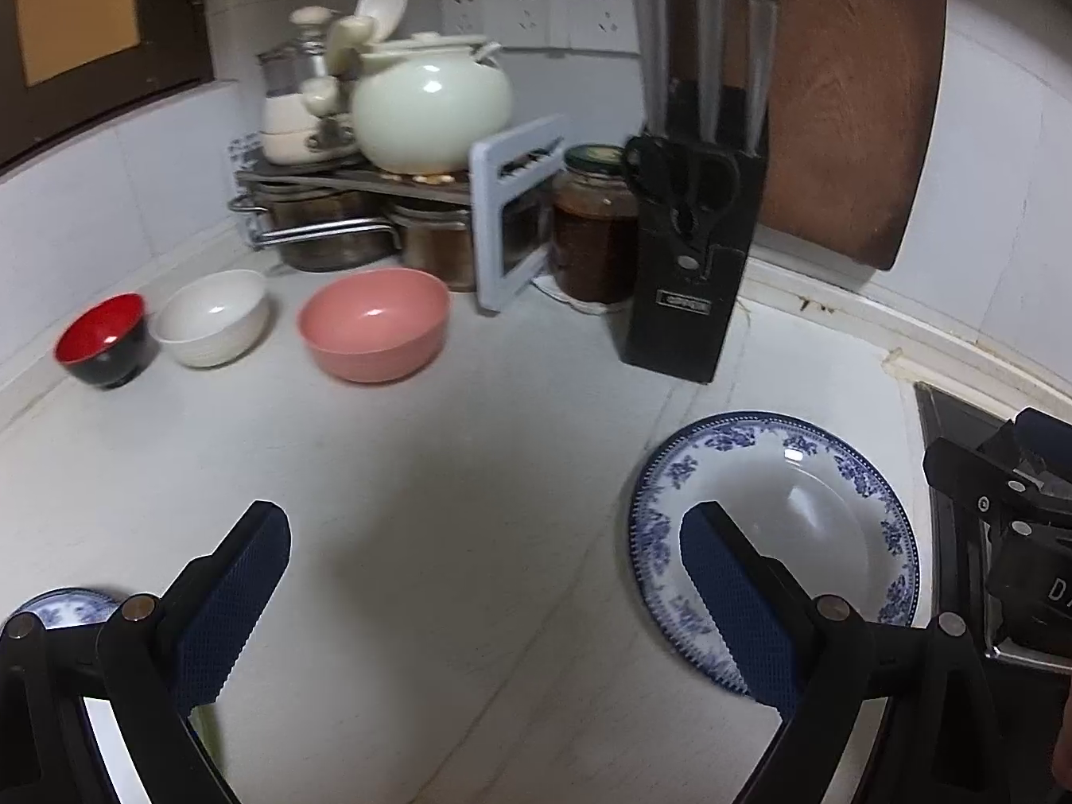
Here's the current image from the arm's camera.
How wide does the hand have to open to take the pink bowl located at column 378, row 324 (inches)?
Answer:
About 4.6 in.
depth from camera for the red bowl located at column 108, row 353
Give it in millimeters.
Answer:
About 339 mm.
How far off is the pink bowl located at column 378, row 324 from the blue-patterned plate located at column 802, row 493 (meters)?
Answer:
About 0.352 m.
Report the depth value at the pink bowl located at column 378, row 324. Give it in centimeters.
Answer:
About 40.9 cm.
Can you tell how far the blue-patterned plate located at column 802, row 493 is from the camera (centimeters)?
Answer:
About 26.4 cm.
